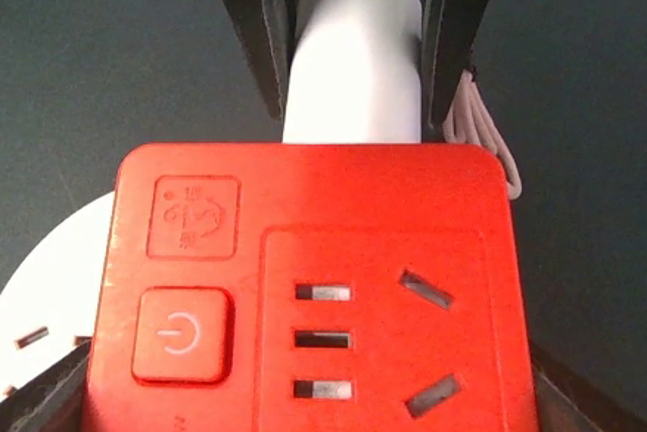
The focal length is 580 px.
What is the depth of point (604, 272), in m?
0.174
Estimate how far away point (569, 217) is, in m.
0.181
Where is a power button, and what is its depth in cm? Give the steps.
Location: (182, 322)
Edges: (181, 288), (181, 381)
Size in pixels = 381 − 288 = 93 px
Actual size ≈ 1.2 cm
Depth = focal length × actual size / size in pixels = 580 × 1.2 / 93 = 7.5 cm
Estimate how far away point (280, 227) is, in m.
0.081
